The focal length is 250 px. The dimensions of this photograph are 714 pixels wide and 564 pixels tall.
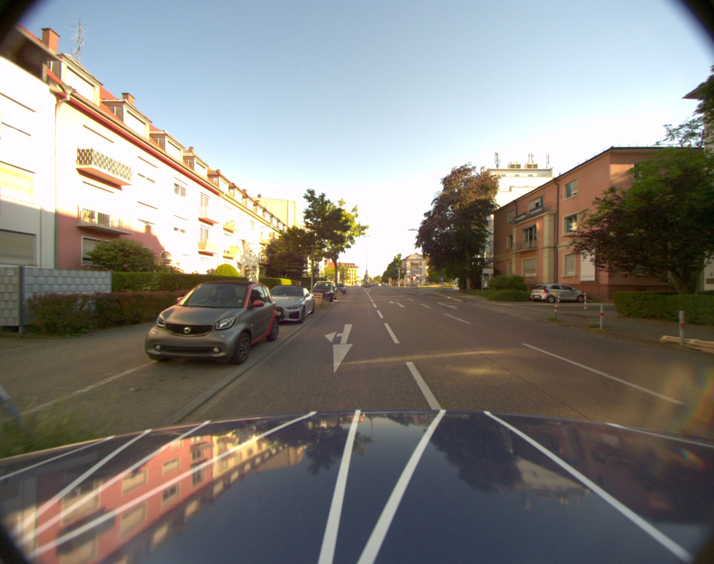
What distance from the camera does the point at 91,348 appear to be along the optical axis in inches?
231

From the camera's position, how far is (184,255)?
2056 centimetres

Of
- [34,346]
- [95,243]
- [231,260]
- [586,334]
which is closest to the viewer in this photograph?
[34,346]

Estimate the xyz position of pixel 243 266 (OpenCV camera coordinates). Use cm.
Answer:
(-1413, -227, 3079)

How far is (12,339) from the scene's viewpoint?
6.06m

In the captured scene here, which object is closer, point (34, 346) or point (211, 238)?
point (34, 346)

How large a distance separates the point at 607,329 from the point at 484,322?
4.13 m

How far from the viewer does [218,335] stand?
14.9 feet

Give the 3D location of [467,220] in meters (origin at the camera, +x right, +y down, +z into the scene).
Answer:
(12.64, -7.45, 28.96)

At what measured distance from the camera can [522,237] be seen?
91.3 feet

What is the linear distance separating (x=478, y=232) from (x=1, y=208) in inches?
1518

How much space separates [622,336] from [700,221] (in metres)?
5.45

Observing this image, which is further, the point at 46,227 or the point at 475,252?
the point at 475,252

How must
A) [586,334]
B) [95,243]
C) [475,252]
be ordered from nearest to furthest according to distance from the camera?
[586,334] < [95,243] < [475,252]

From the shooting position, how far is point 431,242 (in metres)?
31.8

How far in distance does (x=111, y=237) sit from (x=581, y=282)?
3388cm

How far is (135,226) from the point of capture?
16.1 m

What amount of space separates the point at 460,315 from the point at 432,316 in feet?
5.80

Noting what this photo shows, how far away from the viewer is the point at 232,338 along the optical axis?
451 cm

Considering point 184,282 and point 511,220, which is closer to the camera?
point 184,282

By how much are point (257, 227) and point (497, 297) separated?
30.4 meters

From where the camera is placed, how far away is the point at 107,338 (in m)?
6.81

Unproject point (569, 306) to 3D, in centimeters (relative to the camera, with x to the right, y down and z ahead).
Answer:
(1518, 152, 1802)
